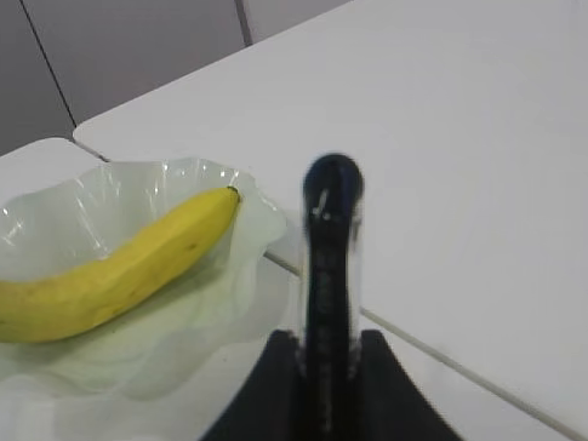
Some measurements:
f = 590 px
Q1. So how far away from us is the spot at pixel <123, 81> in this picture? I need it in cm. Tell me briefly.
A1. The distance from the camera to the spot at pixel <123, 81> is 134.4 cm.

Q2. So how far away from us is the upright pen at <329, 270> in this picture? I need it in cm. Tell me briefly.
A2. The distance from the camera to the upright pen at <329, 270> is 9.2 cm.

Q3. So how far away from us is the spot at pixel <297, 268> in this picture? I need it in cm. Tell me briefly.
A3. The distance from the camera to the spot at pixel <297, 268> is 42.9 cm.

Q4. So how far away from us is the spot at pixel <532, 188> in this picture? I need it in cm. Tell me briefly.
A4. The distance from the camera to the spot at pixel <532, 188> is 45.5 cm.

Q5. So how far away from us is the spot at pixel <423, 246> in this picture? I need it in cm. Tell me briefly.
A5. The distance from the camera to the spot at pixel <423, 246> is 42.1 cm.

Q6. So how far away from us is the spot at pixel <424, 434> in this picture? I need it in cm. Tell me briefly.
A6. The distance from the camera to the spot at pixel <424, 434> is 7.9 cm.

